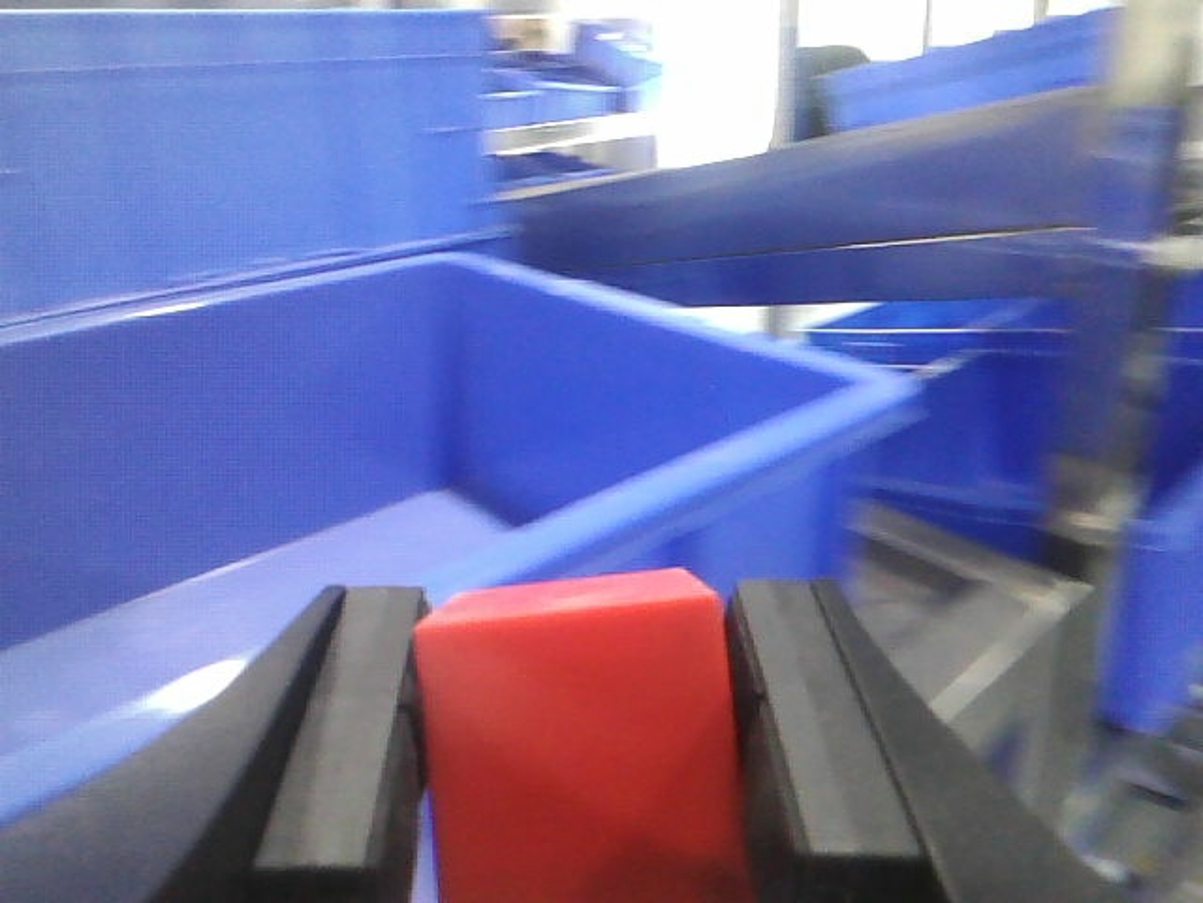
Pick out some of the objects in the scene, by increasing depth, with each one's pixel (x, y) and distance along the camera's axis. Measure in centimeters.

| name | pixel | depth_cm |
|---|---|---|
| blue plastic bin | [141, 151] | 53.7 |
| blue plastic bin | [179, 478] | 54.4 |

